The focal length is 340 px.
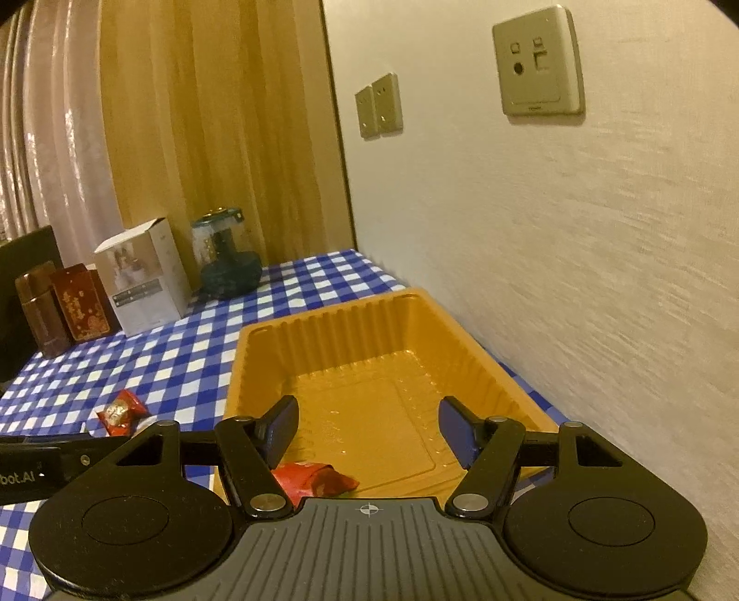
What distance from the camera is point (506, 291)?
0.32 m

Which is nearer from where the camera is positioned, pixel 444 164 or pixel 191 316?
pixel 444 164

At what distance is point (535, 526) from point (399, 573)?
2.5cm

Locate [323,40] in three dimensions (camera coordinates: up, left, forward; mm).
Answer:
(601, 94, 564)

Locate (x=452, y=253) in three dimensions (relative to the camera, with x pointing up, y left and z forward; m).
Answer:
(0.079, -0.102, 0.402)

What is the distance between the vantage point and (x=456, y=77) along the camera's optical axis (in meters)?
0.28

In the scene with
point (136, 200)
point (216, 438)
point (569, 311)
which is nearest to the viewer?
point (216, 438)

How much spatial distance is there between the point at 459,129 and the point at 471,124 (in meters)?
0.02

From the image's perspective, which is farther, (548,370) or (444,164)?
(444,164)

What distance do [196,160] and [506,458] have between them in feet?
2.42

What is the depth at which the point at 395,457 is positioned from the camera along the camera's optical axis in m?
0.27

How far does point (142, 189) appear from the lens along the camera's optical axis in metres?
0.57

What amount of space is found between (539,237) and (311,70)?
62.3 centimetres

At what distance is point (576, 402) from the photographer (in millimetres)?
252

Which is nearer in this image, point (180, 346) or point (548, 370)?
point (548, 370)

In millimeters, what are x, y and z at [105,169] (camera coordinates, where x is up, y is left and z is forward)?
(676, 1177, 1114)

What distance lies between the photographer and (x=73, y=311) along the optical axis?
1.717 ft

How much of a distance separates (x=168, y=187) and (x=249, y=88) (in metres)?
0.27

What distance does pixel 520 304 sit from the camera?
304 mm

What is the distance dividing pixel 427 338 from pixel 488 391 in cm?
11.9

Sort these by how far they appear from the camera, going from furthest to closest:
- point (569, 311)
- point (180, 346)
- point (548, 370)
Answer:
point (180, 346), point (548, 370), point (569, 311)

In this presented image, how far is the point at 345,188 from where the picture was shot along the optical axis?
726 mm

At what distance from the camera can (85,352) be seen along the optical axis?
20.45 inches
